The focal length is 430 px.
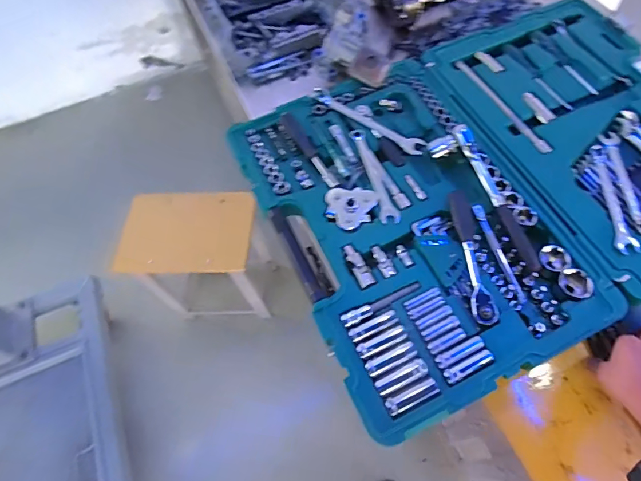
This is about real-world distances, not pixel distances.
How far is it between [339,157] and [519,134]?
29.6 centimetres

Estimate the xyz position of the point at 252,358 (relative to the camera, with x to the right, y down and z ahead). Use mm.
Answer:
(-221, 389, 1431)

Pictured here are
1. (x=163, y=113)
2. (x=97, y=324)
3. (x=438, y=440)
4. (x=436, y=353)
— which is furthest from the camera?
(x=163, y=113)

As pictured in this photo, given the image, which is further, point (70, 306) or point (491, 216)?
point (70, 306)

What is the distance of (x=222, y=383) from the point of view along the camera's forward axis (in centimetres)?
138.9

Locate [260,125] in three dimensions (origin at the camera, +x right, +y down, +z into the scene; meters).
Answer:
(-0.099, -0.191, 0.724)

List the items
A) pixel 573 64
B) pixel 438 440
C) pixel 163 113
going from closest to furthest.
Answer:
pixel 573 64 → pixel 438 440 → pixel 163 113

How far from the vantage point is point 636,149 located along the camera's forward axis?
643 mm

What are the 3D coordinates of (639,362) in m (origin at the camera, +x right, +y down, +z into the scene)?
(0.356, 0.136, 0.447)

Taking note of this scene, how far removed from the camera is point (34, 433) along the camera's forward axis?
1271mm

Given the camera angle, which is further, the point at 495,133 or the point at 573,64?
the point at 573,64

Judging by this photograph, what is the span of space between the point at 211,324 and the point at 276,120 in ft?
2.955

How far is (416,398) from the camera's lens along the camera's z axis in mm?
495

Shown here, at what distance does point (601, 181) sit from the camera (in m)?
0.616

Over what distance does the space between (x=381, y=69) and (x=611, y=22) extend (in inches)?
17.69

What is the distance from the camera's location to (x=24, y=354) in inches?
50.22

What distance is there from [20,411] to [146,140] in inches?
49.26

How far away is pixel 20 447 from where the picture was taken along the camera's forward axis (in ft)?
4.105

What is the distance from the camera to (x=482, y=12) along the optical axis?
845 mm

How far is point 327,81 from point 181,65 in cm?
140.9

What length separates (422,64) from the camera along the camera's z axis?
2.509ft

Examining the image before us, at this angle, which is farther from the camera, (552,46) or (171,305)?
(171,305)

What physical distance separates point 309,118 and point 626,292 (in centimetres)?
53.3
